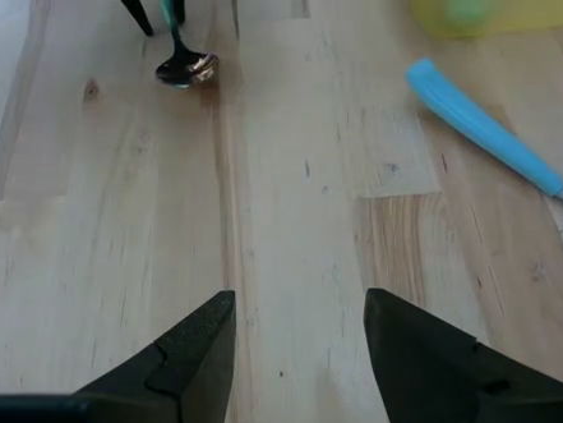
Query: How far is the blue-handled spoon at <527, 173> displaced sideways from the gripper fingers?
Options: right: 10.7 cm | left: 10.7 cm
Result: right: 10.7 cm
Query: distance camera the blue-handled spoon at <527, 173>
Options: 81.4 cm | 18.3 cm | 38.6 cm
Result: 18.3 cm
